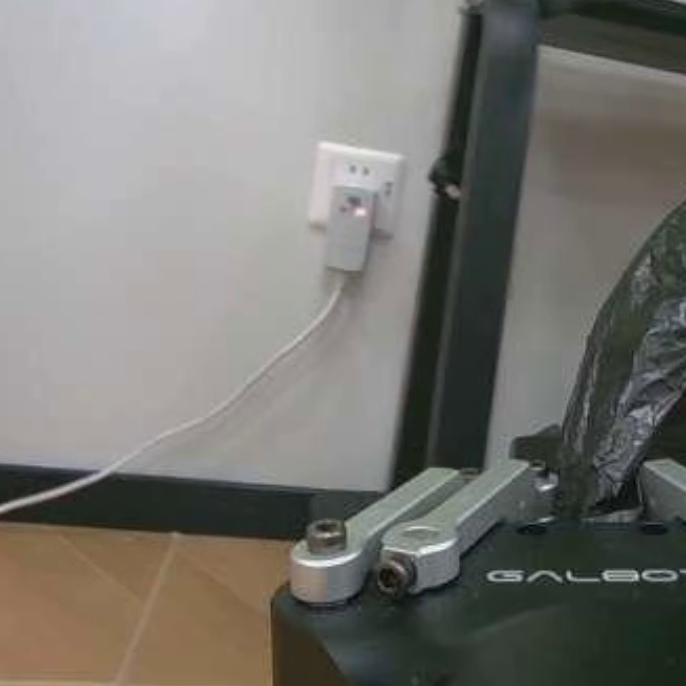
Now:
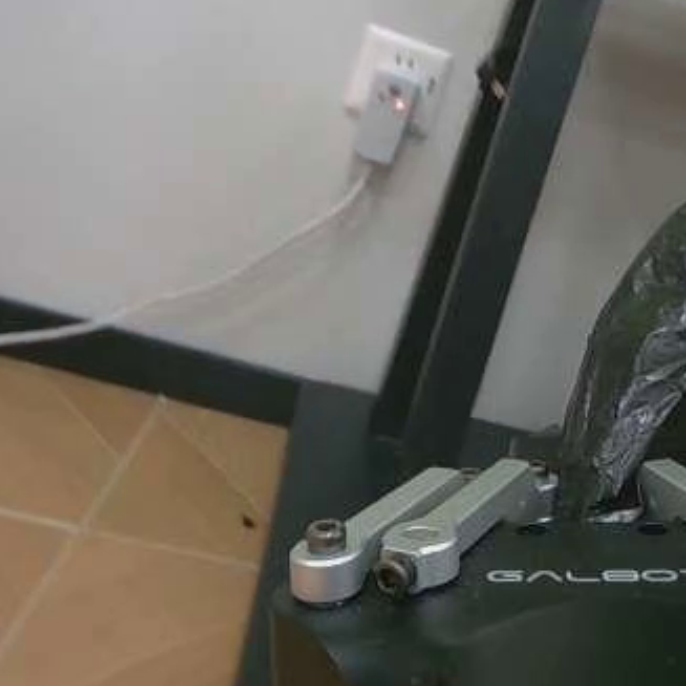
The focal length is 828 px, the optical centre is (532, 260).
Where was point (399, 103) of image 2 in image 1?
[360, 211]
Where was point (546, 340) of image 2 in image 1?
[540, 410]
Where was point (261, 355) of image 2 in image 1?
[266, 475]
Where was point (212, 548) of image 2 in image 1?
[249, 680]
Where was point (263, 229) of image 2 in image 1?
[249, 353]
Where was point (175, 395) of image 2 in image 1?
[187, 529]
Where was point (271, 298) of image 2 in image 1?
[267, 418]
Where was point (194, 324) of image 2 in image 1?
[195, 456]
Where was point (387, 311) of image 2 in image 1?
[382, 410]
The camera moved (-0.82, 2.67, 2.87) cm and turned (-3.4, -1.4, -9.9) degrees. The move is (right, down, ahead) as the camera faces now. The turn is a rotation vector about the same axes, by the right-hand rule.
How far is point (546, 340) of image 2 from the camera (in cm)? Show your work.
Same point in image 1: (540, 410)
Lens distortion: small
Without the rotation = (540, 410) rotated by (3.4, 1.4, 9.9) degrees = (539, 361)
Disparity in y = 361 - 340 = 21 px
Pixels from centre = 361 - 260 = 101 px
Depth = (focal length * move down - pixels from centre * move ahead) / disparity = (828 * 2.67 - 101 * 2.87) / 21 = (2210.76 - 289.87) / 21 = 1920.89 / 21 = 91.5 cm
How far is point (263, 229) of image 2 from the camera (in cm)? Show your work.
Same point in image 1: (249, 353)
Lens distortion: small
Without the rotation = (249, 353) rotated by (3.4, 1.4, 9.9) degrees = (265, 256)
Disparity in y = 256 - 229 = 27 px
Pixels from centre = 256 - 260 = -4 px
Depth = (focal length * move down - pixels from centre * move ahead) / disparity = (828 * 2.67 - (-4) * 2.87) / 27 = (2210.76 - (-11.48)) / 27 = 2222.24 / 27 = 82.3 cm
